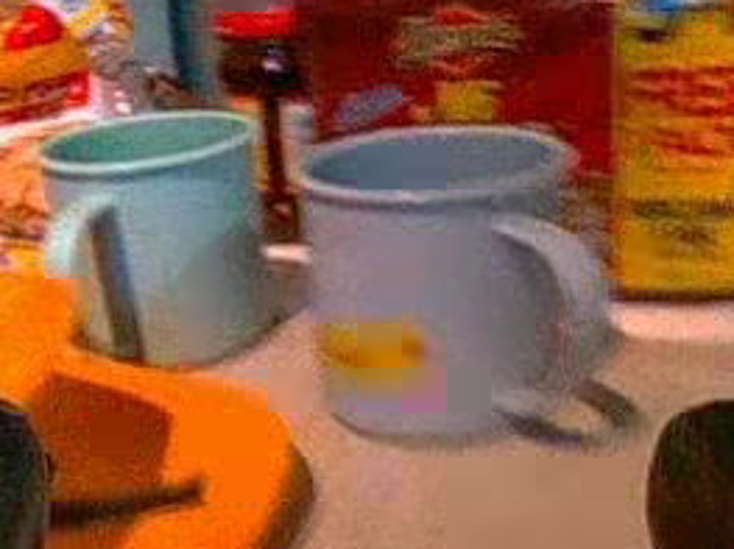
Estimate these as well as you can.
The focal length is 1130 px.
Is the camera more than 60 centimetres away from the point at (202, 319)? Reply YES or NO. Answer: NO.
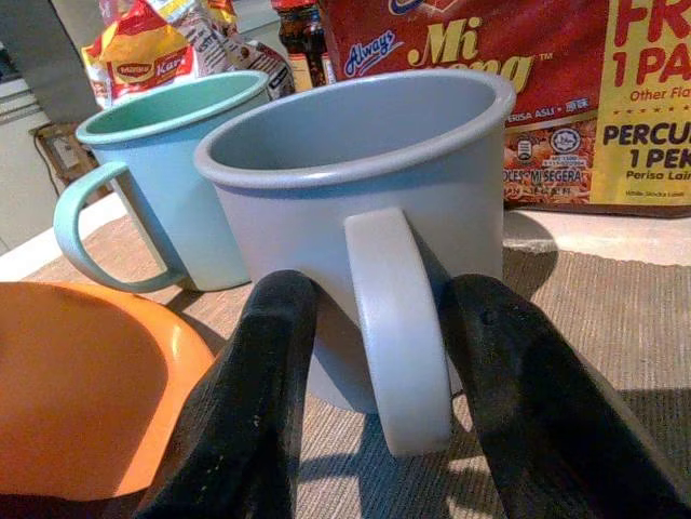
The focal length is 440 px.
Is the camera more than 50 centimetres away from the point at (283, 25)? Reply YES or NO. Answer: NO.
